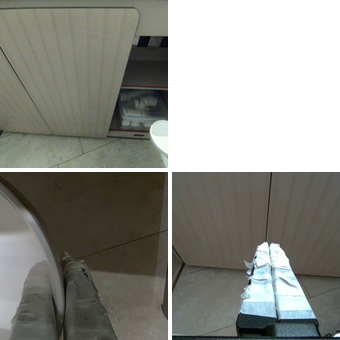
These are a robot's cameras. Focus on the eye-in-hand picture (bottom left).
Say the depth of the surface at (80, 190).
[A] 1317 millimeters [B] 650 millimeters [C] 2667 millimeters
B
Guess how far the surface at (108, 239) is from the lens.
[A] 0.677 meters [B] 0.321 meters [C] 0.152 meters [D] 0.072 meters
A
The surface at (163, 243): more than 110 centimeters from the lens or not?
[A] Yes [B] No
B
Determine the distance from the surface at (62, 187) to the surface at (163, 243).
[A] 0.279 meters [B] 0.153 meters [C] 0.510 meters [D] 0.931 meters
A
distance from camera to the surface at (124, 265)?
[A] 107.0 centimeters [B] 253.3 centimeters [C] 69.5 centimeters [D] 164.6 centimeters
C
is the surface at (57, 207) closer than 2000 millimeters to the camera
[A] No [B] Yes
B
